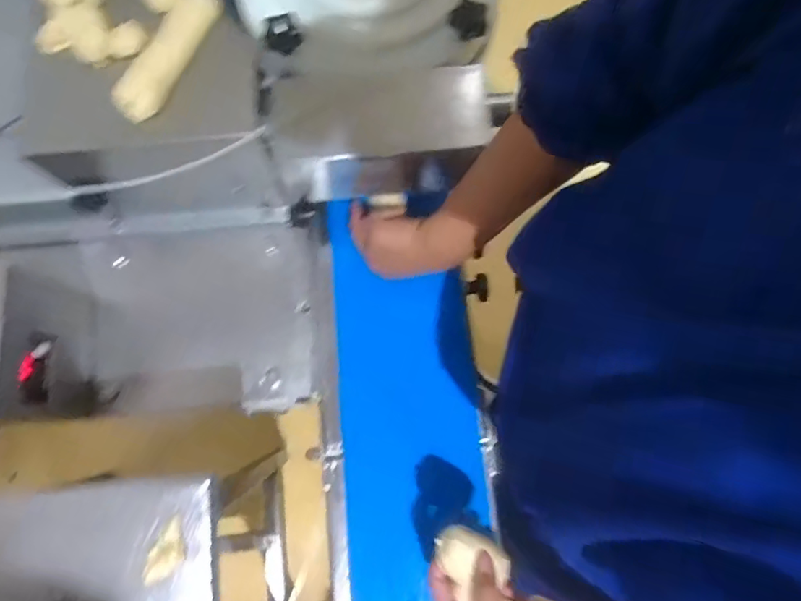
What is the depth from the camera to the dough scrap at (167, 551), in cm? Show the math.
Opposite edges: (181, 522), (144, 585)
Actual size parallel to the image plane ≈ 5.2 cm
Apparent size = sqrt((181 - 144)^2 + (585 - 522)^2) = 73 px
Focal length ≈ 560 px
Depth = focal length * actual size / apparent size = 560 * 5.2 / 73 = 39.9 cm
